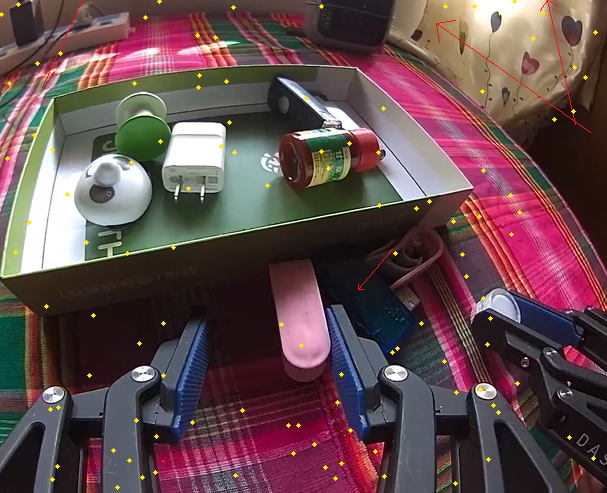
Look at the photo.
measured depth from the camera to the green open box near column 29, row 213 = 105 millimeters
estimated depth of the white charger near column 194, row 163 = 147 millimeters
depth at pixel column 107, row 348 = 107 millimeters
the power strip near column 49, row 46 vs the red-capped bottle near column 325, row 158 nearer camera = the red-capped bottle
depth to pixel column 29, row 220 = 104 millimeters
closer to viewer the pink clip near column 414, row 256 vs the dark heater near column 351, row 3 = the pink clip
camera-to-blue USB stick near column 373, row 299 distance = 133 millimeters
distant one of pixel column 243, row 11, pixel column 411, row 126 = pixel column 243, row 11
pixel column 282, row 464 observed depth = 98 millimeters
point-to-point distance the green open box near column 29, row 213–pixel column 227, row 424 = 132 millimeters
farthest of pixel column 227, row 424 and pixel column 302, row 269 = pixel column 302, row 269
